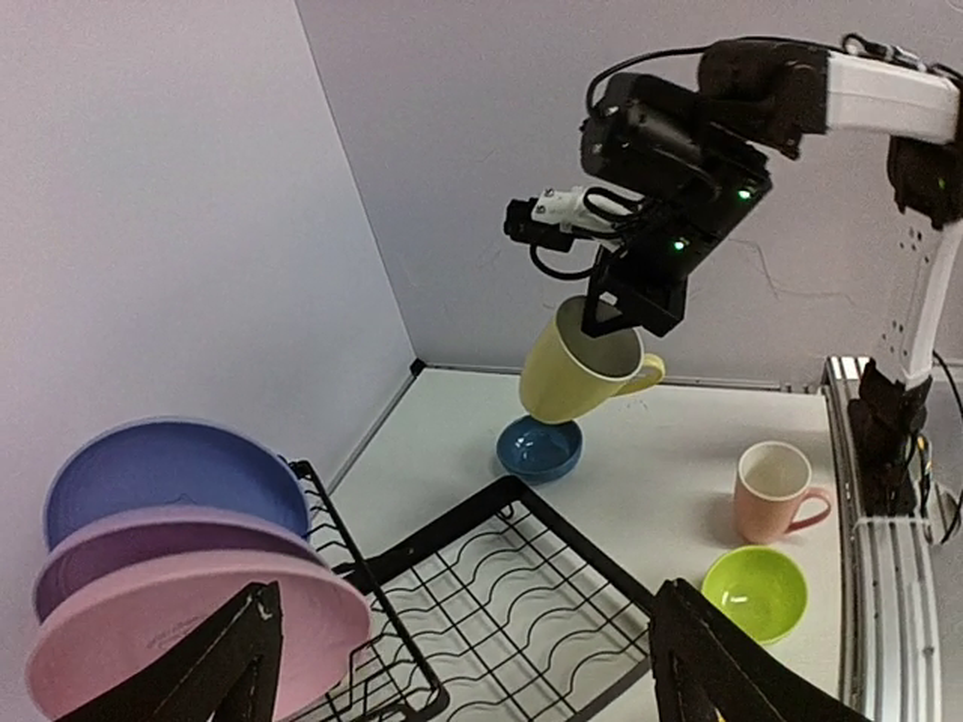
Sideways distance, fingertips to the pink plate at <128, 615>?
6.4 inches left.
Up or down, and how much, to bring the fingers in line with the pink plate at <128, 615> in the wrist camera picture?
4.2 inches down.
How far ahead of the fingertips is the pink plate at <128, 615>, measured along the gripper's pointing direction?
2.0 inches.
